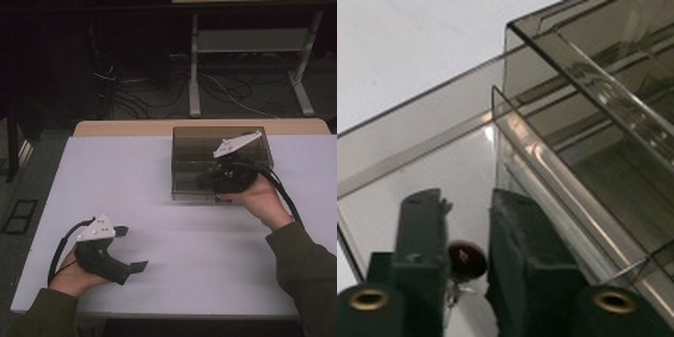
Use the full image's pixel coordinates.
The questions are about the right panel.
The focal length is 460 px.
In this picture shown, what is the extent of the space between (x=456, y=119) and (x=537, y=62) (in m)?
0.033

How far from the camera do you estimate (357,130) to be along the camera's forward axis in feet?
0.439

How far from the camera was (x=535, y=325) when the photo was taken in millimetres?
74

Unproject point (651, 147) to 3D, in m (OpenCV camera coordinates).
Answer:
(0.036, -0.005, 0.126)

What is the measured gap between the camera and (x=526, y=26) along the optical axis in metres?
0.151

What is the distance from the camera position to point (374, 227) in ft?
0.730

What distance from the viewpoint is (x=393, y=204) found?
0.231m

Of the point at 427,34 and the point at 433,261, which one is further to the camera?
the point at 427,34

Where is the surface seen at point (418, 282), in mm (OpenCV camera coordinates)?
(-14, 18, 71)

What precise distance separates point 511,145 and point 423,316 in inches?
4.14

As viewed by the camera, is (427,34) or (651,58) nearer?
(651,58)

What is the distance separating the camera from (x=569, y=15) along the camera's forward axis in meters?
0.156

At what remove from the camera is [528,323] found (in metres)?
0.074

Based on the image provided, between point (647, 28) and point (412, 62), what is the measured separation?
0.518 feet

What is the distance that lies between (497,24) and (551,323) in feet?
0.893

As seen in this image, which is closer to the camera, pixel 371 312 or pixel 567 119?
pixel 371 312

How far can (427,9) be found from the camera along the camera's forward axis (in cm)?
32.8

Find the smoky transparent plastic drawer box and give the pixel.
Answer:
(658,151)
